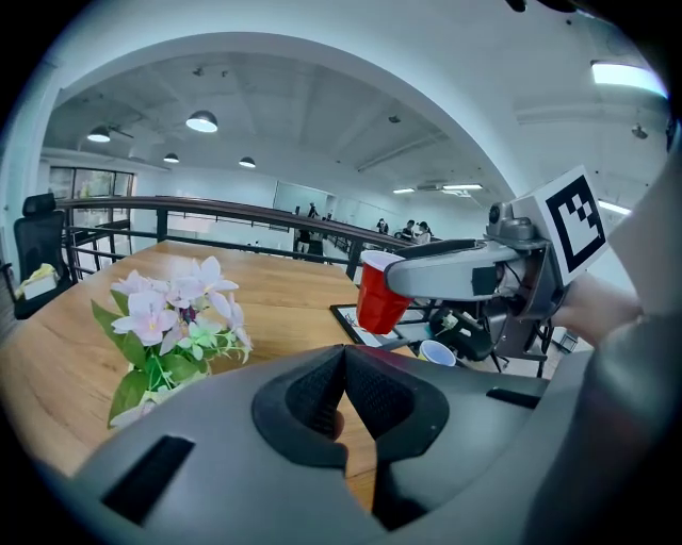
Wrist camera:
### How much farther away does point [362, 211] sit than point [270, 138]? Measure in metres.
1.90

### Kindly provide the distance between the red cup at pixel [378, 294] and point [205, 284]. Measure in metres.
0.18

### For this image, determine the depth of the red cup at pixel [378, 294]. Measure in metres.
0.14

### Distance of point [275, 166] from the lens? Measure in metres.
4.68

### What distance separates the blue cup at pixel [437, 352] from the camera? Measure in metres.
0.28

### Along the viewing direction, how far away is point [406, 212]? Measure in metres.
5.92

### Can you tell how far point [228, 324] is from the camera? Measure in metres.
0.15

